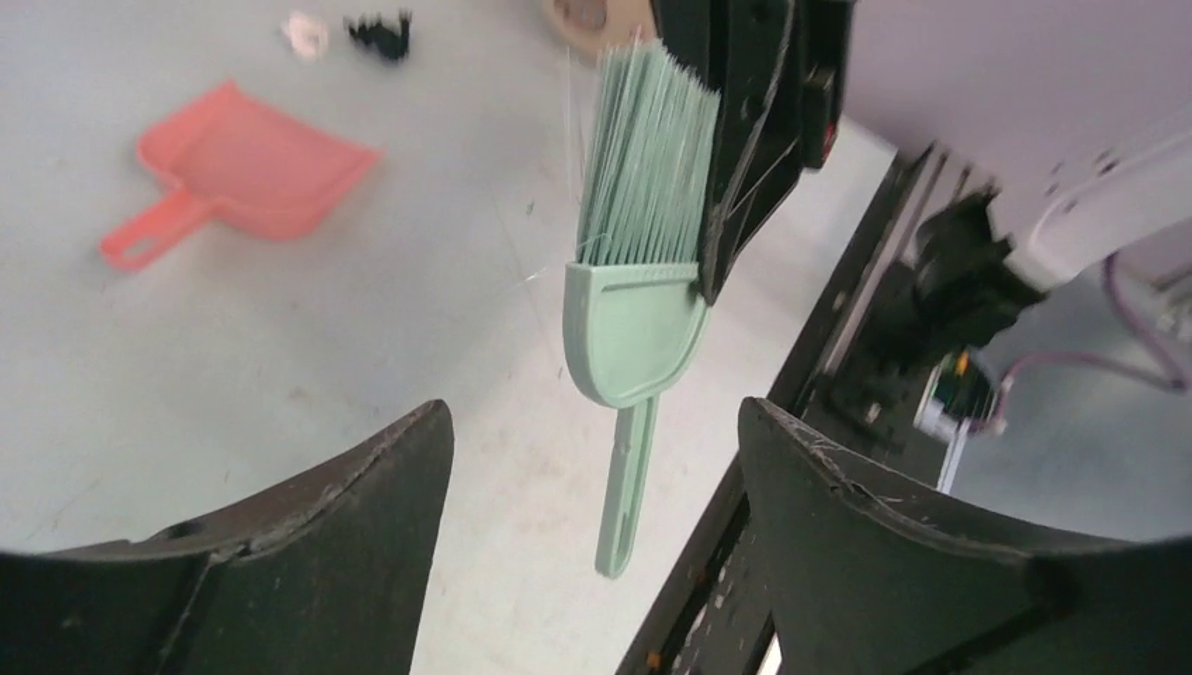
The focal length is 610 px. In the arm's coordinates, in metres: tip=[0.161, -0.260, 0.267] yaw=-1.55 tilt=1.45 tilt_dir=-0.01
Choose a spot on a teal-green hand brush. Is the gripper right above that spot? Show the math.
Teal-green hand brush: pixel (634, 310)
Going straight down, the gripper lands at: (498, 593)
Offset right in the picture: about 0.021 m
Offset up in the picture: about 0.053 m
Picture right, in the arm's axes = (cos(yaw), sin(yaw)) = (cos(-1.55), sin(-1.55)) = (0.021, -1.000)
Picture up, in the arm's axes = (-sin(yaw), cos(yaw)) = (1.000, 0.021)
Move = offset right * picture right + offset up * picture up = 0.021 * (0.021, -1.000) + 0.053 * (1.000, 0.021) = (0.053, -0.020) m
New position = tip + move = (0.161, -0.260) + (0.053, -0.020) = (0.214, -0.280) m
Length of the move = sqrt(0.053^2 + (-0.020)^2) = 0.057 m
Lined up (within 0.02 m)? 0.057 >= 0.02, so no
